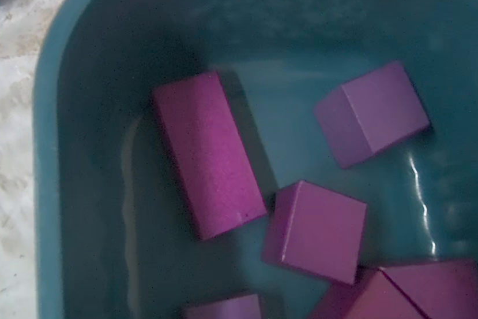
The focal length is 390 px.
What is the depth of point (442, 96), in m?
0.164
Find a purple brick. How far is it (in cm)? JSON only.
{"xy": [221, 189], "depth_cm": 14.9}
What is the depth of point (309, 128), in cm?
17.8
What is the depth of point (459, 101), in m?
0.158
